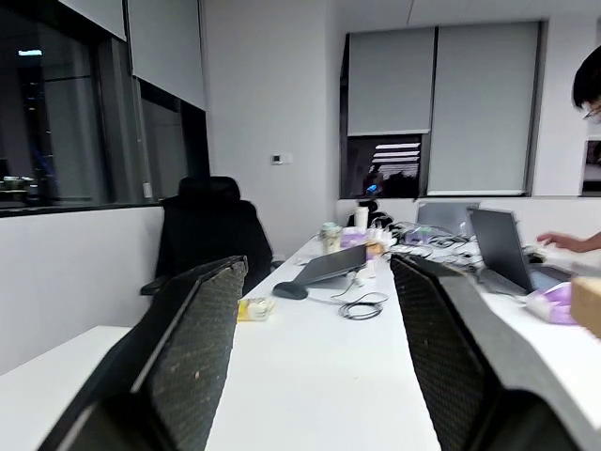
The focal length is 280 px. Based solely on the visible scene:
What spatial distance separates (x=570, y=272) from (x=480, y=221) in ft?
1.098

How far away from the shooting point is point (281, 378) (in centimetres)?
43.1

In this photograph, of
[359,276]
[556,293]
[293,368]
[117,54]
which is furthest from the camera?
[117,54]

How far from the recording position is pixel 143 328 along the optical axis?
6.0cm

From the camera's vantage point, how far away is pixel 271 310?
0.646 meters

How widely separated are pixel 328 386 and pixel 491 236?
0.774 m

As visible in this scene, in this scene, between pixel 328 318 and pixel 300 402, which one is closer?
pixel 300 402

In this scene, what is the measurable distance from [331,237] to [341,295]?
0.389 meters

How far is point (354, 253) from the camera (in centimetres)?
97.9

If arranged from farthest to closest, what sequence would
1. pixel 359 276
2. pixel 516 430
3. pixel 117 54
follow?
pixel 117 54 → pixel 359 276 → pixel 516 430

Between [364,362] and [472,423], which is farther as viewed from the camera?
[364,362]

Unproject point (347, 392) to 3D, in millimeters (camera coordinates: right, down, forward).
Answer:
(51, 206, 399)

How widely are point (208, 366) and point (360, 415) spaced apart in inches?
13.68

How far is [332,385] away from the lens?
413mm

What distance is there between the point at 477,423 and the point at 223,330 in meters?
0.065

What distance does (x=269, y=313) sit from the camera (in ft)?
2.077

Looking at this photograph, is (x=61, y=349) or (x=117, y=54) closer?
(x=61, y=349)

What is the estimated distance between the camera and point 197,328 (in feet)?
0.224

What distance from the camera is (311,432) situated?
33.3cm

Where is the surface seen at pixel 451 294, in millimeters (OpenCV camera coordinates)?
(33, 12, 67)

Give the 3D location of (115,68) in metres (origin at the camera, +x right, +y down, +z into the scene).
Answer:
(-1.037, -0.935, 1.513)

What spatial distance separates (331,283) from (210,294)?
2.669 ft

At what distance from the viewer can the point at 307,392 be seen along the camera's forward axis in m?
0.400
